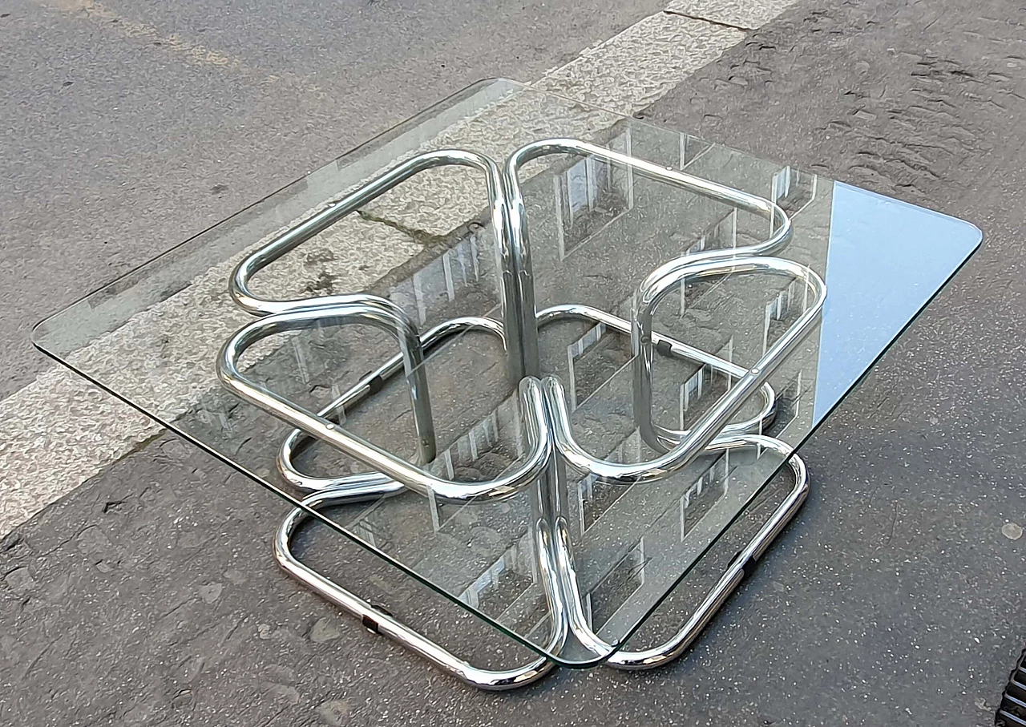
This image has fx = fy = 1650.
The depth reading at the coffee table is 1.72 m.
